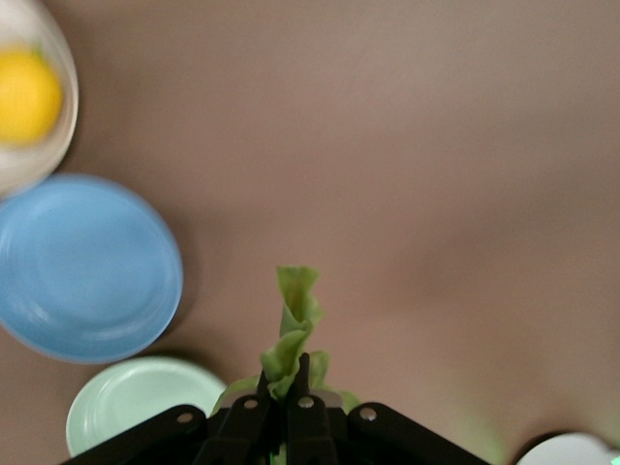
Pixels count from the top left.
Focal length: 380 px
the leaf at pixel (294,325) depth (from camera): 16cm.
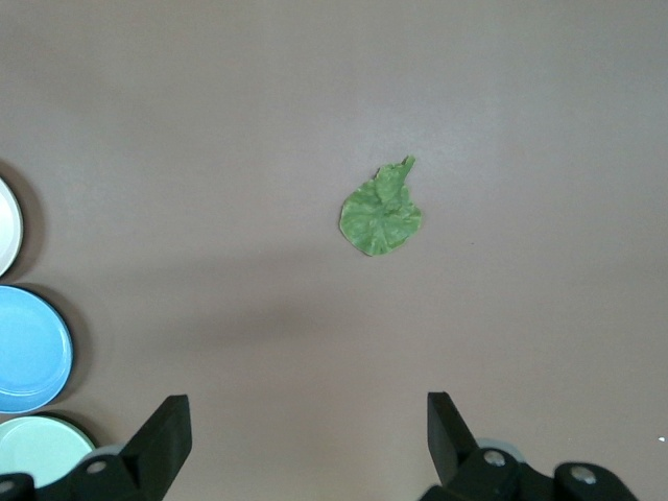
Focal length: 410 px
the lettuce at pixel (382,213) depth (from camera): 58cm.
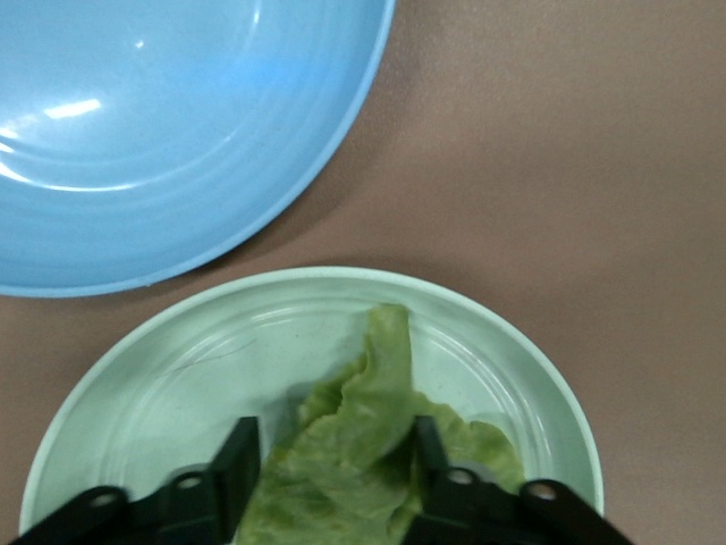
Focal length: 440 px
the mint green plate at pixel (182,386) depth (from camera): 16cm.
